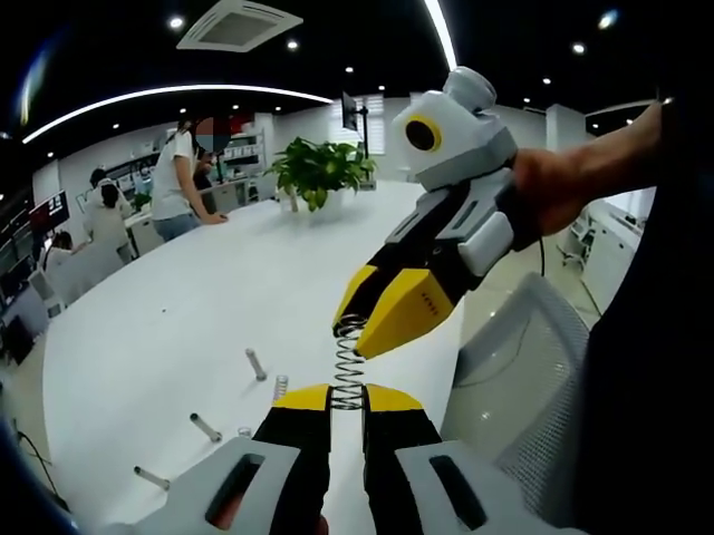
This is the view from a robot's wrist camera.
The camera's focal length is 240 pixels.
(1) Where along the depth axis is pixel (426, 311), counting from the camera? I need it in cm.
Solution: 10.6 cm.
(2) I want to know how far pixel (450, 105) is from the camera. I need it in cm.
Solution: 10.5 cm.
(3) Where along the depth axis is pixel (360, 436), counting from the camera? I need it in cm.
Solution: 22.1 cm.
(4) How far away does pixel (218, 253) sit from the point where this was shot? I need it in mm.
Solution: 684 mm.
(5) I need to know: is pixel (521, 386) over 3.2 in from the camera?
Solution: Yes.
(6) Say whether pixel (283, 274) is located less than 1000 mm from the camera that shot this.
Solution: Yes.
